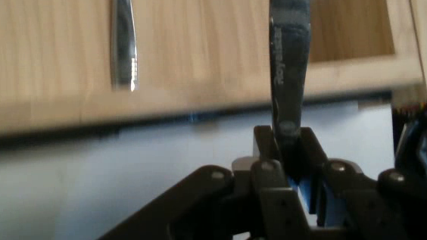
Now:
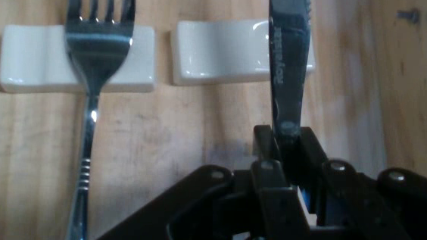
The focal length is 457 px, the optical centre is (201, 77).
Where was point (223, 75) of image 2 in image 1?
out of view
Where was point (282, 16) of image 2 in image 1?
moved
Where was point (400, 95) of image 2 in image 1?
out of view
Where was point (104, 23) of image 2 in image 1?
out of view
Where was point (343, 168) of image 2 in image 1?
on the gripper
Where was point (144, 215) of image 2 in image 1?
on the gripper
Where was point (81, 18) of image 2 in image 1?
out of view
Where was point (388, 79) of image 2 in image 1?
out of view
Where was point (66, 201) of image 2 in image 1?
out of view
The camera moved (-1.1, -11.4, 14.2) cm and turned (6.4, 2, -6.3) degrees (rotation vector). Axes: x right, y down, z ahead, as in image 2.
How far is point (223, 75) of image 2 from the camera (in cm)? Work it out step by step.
Same point in image 1: out of view, so can't triangulate
Estimated depth ≈ 23.8 cm
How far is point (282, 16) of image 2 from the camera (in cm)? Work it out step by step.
Same point in image 1: it moved, so can't triangulate
Estimated depth ≈ 15.9 cm
